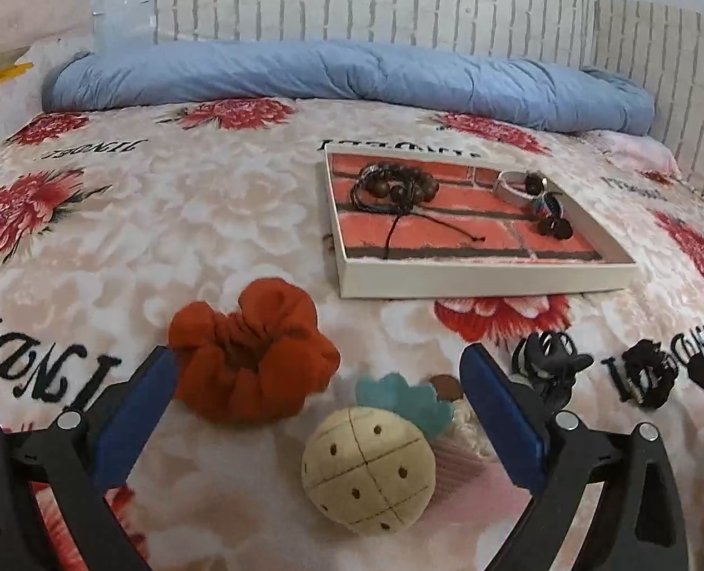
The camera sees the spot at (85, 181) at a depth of thirty-four centimetres.
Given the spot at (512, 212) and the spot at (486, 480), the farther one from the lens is the spot at (512, 212).
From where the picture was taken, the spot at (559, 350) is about nineteen centimetres away.
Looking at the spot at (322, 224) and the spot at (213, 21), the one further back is the spot at (213, 21).
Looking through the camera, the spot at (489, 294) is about twenty-six centimetres away.
